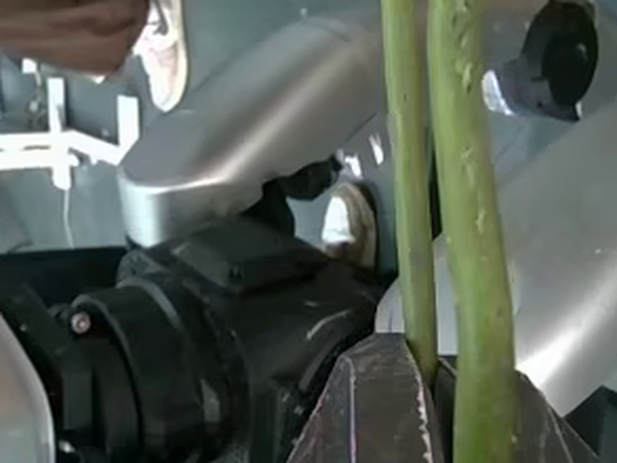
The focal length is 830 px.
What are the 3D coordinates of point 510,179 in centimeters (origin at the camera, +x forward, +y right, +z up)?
(34.1, 8.3, 2.1)

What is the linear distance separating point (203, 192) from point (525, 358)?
0.196 meters

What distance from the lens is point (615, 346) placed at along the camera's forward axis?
298mm

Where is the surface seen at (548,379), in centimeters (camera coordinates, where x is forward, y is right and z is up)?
(28.7, 8.5, -5.3)

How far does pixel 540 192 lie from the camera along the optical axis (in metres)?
0.325

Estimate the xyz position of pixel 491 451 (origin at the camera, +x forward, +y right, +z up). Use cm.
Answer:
(6.4, 1.5, -1.8)

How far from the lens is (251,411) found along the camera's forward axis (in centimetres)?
27.0

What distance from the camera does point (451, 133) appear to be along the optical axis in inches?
2.69

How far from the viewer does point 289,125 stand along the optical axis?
0.442 metres

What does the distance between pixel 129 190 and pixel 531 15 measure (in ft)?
1.028

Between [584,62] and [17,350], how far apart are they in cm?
49.5

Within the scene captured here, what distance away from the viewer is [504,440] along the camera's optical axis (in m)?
0.065

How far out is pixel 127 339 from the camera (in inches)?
10.23

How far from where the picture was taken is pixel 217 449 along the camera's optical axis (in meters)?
0.275

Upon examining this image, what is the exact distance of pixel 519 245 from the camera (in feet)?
1.010
